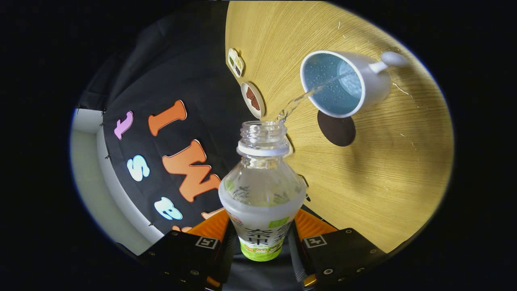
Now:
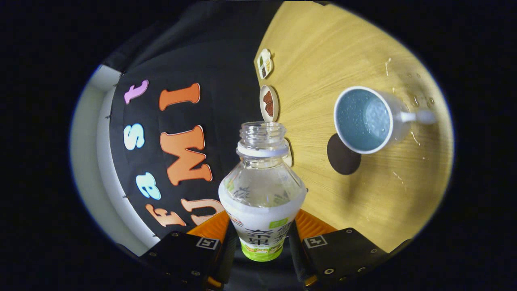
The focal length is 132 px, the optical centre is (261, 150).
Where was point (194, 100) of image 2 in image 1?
[182, 117]
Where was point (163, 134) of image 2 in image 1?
[164, 157]
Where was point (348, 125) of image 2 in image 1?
[323, 93]
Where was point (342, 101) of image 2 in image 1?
[306, 71]
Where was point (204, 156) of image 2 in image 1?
[209, 167]
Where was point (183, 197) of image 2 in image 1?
[202, 211]
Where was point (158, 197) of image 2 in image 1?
[180, 217]
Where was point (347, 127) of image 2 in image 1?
[322, 95]
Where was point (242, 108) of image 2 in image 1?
[230, 111]
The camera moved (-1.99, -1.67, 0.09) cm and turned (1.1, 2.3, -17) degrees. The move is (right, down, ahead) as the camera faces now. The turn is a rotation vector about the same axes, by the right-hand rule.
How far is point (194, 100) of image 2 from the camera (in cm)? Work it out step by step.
In image 1: (182, 117)
Lens distortion: too large to triangulate
Depth ≈ 66.1 cm
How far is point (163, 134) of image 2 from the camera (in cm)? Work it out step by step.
In image 1: (164, 157)
Lens distortion: too large to triangulate
Depth ≈ 63.6 cm
